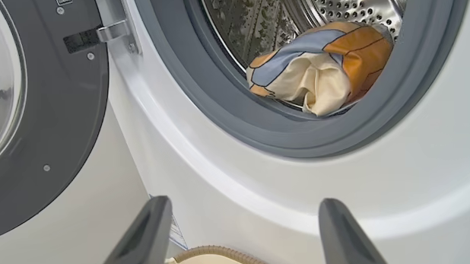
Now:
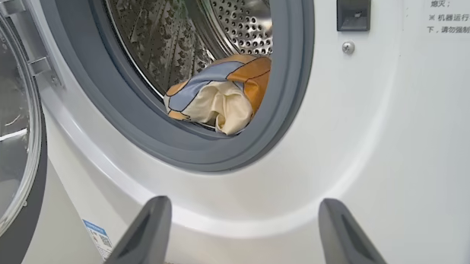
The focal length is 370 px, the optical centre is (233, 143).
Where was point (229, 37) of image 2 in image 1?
[316, 7]
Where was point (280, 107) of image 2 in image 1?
[404, 85]
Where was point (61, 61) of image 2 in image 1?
[140, 25]
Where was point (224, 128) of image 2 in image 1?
[314, 108]
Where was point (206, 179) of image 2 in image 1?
[290, 166]
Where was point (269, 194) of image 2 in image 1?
[369, 190]
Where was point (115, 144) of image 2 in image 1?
[191, 119]
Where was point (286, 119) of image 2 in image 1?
[409, 101]
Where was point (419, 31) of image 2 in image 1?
out of view
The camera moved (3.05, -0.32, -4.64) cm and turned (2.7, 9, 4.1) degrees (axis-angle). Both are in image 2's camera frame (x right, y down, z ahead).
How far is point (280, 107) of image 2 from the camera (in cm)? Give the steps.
Match in image 1: (404, 85)
Lens distortion: small
Corrected for the turn = (404, 85) rotated by (-2.7, -9, -4.1) degrees = (333, 96)
Disparity in x = 333 − 280 = 53 px
Pixels from centre = 333 − 233 = 100 px
Depth = (focal length × move right − pixels from centre × move ahead) / disparity = (370 × 3.05 − 100 × (-4.64)) / 53 = (1128.5 − (-464)) / 53 = 1592.5 / 53 = 30.0 cm
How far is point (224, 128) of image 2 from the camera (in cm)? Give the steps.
Match in image 1: (314, 108)
Lens distortion: small
Corrected for the turn = (314, 108) rotated by (-2.7, -9, -4.1) degrees = (252, 123)
Disparity in x = 252 − 224 = 28 px
Pixels from centre = 252 − 233 = 19 px
Depth = (focal length × move right − pixels from centre × move ahead) / disparity = (370 × 3.05 − 19 × (-4.64)) / 28 = (1128.5 − (-88.16)) / 28 = 1216.66 / 28 = 43.5 cm
